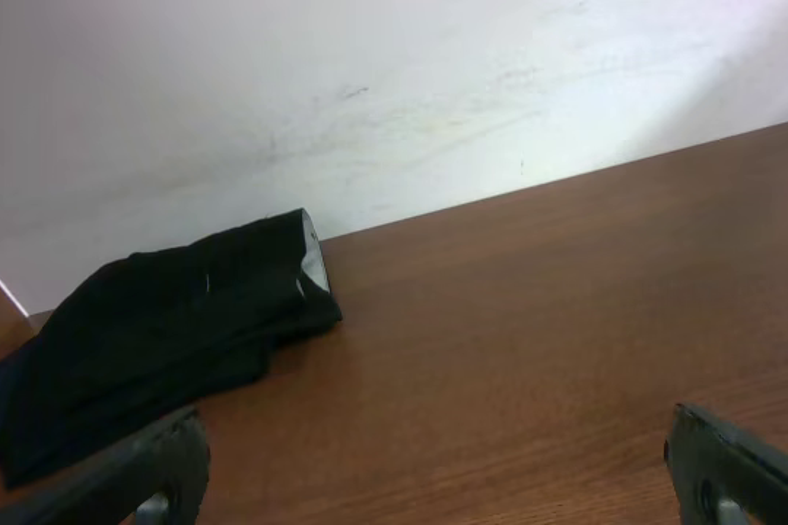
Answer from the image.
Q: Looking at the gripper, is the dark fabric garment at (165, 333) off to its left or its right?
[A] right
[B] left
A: [B]
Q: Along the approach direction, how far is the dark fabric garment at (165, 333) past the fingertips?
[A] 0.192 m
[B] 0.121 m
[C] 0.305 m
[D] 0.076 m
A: [C]
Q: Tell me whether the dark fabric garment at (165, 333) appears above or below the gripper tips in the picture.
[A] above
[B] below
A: [A]
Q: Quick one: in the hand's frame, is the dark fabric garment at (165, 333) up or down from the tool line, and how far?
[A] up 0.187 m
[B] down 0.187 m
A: [B]
